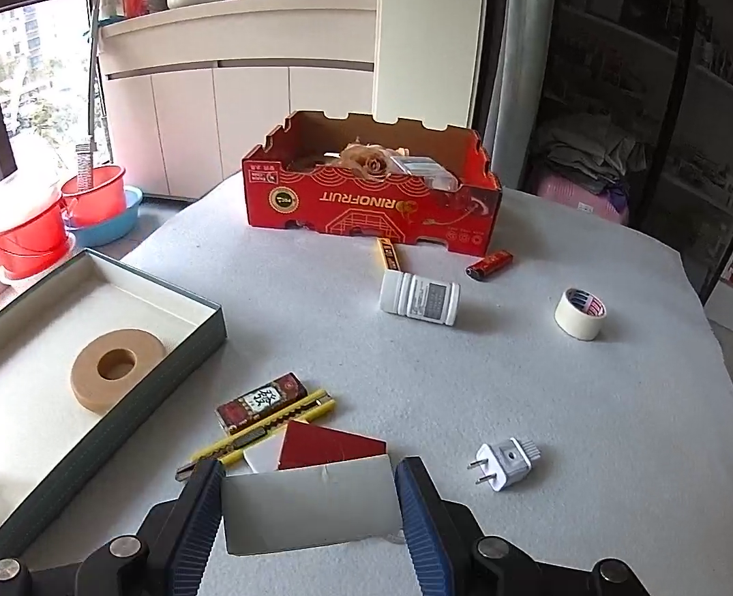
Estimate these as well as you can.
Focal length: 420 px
**Question:** The point at <451, 569> is how far from the camera?
1. 6.6 centimetres
2. 20.0 centimetres
3. 11.5 centimetres
4. 3.8 centimetres
**Answer:** 1

**Question:** the depth at the point at <318, 176>?
1. 23.1 centimetres
2. 45.1 centimetres
**Answer:** 2

**Question:** Which is closer to where the photo was taken from, the point at <197, 425> or the point at <234, 522>?
1. the point at <197, 425>
2. the point at <234, 522>
**Answer:** 2

